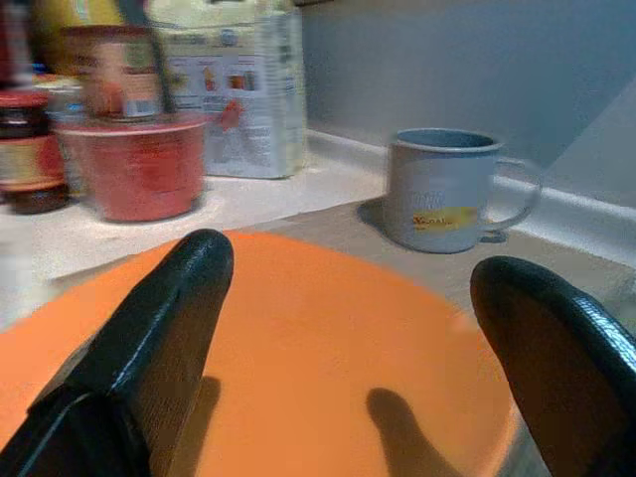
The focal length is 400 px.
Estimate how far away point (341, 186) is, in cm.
46.4
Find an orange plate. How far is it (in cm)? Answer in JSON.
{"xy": [404, 392], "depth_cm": 16.5}
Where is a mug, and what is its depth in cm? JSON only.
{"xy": [440, 168], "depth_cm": 27.8}
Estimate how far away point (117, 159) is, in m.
0.333
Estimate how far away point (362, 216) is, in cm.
37.8
